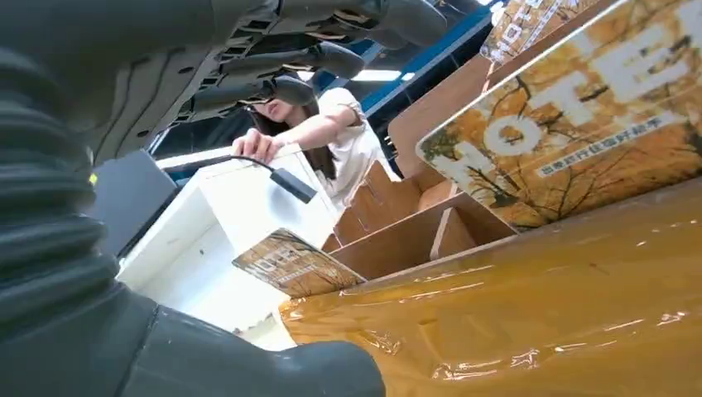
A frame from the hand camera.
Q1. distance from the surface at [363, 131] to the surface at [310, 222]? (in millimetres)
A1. 486

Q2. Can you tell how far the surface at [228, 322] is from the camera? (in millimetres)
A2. 780

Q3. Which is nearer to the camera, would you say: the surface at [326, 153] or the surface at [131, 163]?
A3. surface at [131, 163]

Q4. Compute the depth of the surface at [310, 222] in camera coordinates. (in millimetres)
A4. 556

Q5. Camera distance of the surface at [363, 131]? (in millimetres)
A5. 977

